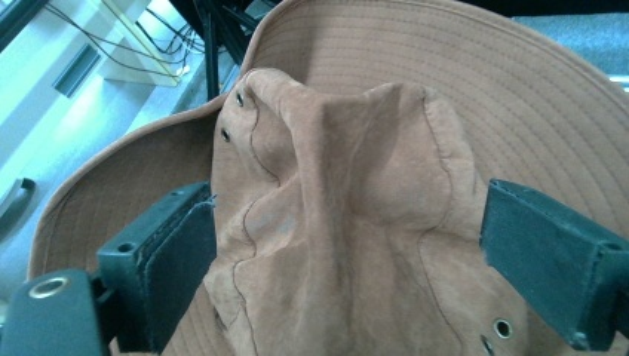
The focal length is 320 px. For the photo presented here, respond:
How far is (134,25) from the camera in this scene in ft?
4.291

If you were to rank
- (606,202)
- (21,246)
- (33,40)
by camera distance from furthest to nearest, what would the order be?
(21,246)
(33,40)
(606,202)

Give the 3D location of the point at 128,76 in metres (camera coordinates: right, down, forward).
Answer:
(-0.943, -0.516, 1.628)

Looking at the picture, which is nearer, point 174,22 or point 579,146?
point 579,146

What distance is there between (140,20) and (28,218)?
1023mm

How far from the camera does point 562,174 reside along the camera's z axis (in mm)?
194

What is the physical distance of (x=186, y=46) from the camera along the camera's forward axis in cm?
161.7

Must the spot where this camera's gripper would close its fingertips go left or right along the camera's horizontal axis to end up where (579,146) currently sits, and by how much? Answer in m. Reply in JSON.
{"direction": "right", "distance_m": 0.149}

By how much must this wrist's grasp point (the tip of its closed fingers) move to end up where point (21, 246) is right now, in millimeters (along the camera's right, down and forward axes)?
(-1260, 292, 1253)

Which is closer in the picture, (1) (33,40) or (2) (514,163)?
(2) (514,163)

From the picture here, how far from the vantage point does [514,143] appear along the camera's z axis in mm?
206

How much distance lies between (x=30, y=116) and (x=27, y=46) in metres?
0.229

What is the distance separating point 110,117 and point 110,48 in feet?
1.528

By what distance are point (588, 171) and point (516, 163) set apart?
0.036 m

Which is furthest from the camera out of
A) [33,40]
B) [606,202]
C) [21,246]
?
[21,246]

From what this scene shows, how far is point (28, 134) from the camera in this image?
1109 millimetres

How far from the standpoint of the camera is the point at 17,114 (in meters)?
1.059

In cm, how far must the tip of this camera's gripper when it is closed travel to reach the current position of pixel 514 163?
15.2

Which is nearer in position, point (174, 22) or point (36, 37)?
point (36, 37)

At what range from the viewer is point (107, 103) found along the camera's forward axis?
5.458 ft

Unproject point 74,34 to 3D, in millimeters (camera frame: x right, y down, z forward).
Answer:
(-843, -505, 1127)

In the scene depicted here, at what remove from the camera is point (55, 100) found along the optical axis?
1.146 metres

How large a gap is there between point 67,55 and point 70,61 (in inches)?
0.88

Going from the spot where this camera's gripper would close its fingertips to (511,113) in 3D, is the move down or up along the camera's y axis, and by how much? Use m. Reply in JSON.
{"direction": "up", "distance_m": 0.048}

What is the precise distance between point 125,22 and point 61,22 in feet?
0.763

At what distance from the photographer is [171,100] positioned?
5.013 feet

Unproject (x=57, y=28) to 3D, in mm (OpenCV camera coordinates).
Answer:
(-861, -500, 1072)
